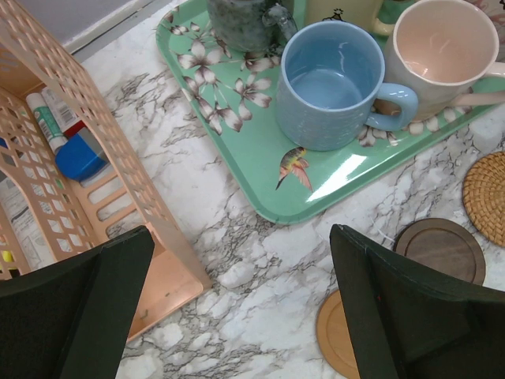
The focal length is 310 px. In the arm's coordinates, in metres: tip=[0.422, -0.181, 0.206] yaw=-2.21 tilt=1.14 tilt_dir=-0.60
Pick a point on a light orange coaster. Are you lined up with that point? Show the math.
Light orange coaster: pixel (332, 331)
Where the gripper would land if lowered vertically: (260, 257)
Offset right in the image ≈ 0.070 m
Offset up in the image ≈ -0.073 m
Image right, in the arm's axes = (cos(yaw), sin(yaw)) = (cos(-2.21), sin(-2.21)) = (-0.597, -0.803)
Image up, in the arm's axes = (-sin(yaw), cos(yaw)) = (0.803, -0.597)
Move = offset right × image right + offset up × image up = 0.070 × (-0.597, -0.803) + (-0.073) × (0.803, -0.597) = (-0.100, -0.013) m
New position = tip + move = (0.422, -0.181) + (-0.100, -0.013) = (0.322, -0.194) m
Length of the move = √((-0.100)² + (-0.013)²) = 0.101 m
Lined up (within 0.02 m)? 0.101 ≥ 0.02, so no
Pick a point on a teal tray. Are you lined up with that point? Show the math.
Teal tray: pixel (229, 84)
Where the gripper would land if lowered vertically: (260, 257)
Offset right in the image ≈ -0.035 m
Offset up in the image ≈ 0.202 m
Image right, in the arm's axes = (cos(yaw), sin(yaw)) = (cos(-2.21), sin(-2.21)) = (-0.597, -0.803)
Image up, in the arm's axes = (-sin(yaw), cos(yaw)) = (0.803, -0.597)
Move = offset right × image right + offset up × image up = -0.035 × (-0.597, -0.803) + 0.202 × (0.803, -0.597) = (0.183, -0.092) m
New position = tip + move = (0.422, -0.181) + (0.183, -0.092) = (0.605, -0.273) m
Length of the move = √(0.183² + (-0.092)²) = 0.205 m
Lined up (within 0.02 m)? 0.205 ≥ 0.02, so no
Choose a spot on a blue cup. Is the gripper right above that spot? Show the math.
Blue cup: pixel (332, 62)
Where the gripper would land if lowered vertically: (260, 257)
Offset right in the image ≈ 0.082 m
Offset up in the image ≈ 0.200 m
Image right, in the arm's axes = (cos(yaw), sin(yaw)) = (cos(-2.21), sin(-2.21)) = (-0.597, -0.803)
Image up, in the arm's axes = (-sin(yaw), cos(yaw)) = (0.803, -0.597)
Move = offset right × image right + offset up × image up = 0.082 × (-0.597, -0.803) + 0.200 × (0.803, -0.597) = (0.112, -0.185) m
New position = tip + move = (0.422, -0.181) + (0.112, -0.185) = (0.534, -0.366) m
Length of the move = √(0.112² + (-0.185)²) = 0.216 m
Lined up (within 0.02 m)? 0.216 ≥ 0.02, so no
